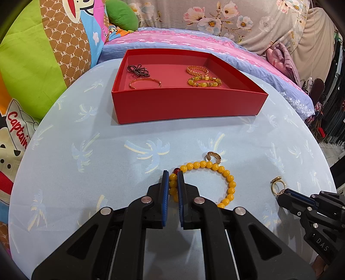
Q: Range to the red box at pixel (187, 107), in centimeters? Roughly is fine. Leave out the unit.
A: 17
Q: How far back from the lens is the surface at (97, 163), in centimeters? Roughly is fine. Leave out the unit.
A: 13
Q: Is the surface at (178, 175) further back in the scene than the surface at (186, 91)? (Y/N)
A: N
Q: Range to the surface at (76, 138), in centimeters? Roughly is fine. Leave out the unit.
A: 14
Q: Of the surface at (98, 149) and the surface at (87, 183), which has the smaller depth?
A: surface at (87, 183)
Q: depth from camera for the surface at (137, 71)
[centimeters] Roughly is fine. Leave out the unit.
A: 26
